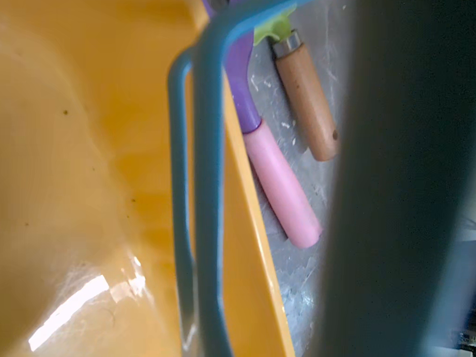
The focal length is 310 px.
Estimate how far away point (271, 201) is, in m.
0.21
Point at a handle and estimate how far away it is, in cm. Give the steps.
Pixel: (278, 179)
Edges: (265, 193), (296, 178)
Apparent size = sqrt((296 - 265)^2 + (193 - 178)^2) = 34 px
Real size: about 2.2 cm
Distance from the camera = focal length * real size / apparent size = 310 * 2.2 / 34 = 20.1 cm
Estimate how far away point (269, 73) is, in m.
0.22
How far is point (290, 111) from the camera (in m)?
0.24
